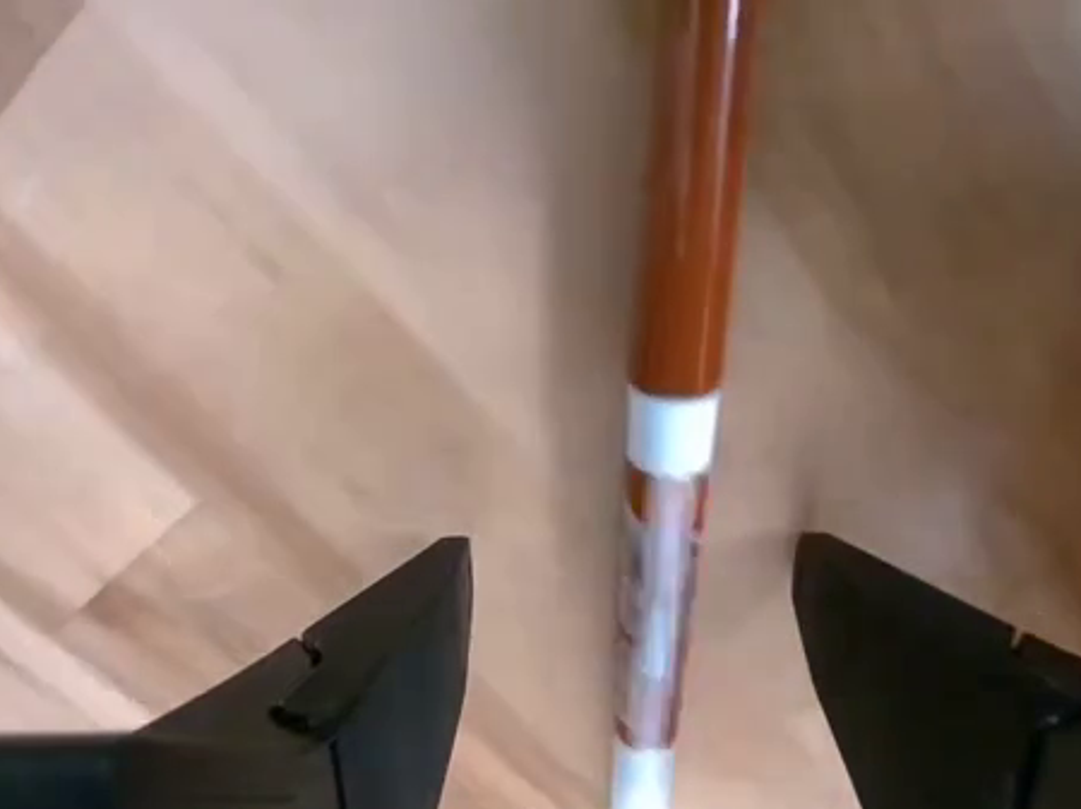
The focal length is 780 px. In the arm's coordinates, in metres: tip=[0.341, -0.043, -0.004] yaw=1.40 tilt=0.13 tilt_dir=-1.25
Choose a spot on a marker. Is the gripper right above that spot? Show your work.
Marker: pixel (681, 272)
Going straight down, the gripper lands at: (645, 564)
Gap right in the image ≈ 0.003 m
Gap up in the image ≈ 0.041 m
Image right, in the arm's axes = (cos(yaw), sin(yaw)) = (cos(1.40), sin(1.40)) = (0.170, 0.985)
Image up, in the arm's axes = (-sin(yaw), cos(yaw)) = (-0.985, 0.170)
Move = gap right × image right + gap up × image up = 0.003 × (0.170, 0.985) + 0.041 × (-0.985, 0.170) = (-0.040, 0.010) m
Goal = tip + move = (0.341, -0.043) + (-0.040, 0.010) = (0.301, -0.033) m
Distance to move = √((-0.040)² + 0.010²) = 0.041 m
Lined up (within 0.02 m)? 0.041 ≥ 0.02, so no
